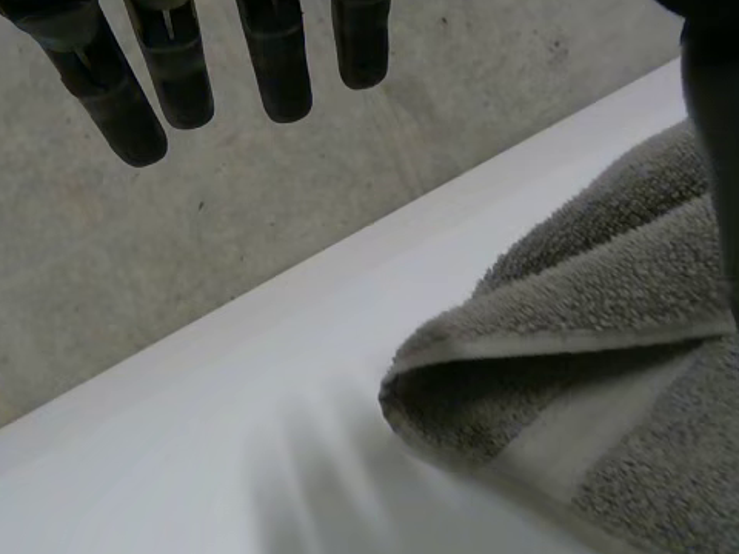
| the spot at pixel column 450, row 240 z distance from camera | 48.3 cm |
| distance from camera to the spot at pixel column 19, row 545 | 33.2 cm |
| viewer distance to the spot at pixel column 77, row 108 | 55.7 cm |
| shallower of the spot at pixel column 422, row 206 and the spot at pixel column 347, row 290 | the spot at pixel column 347, row 290 |
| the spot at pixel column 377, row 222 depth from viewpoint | 64.2 cm |
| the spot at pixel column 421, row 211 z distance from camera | 60.2 cm |
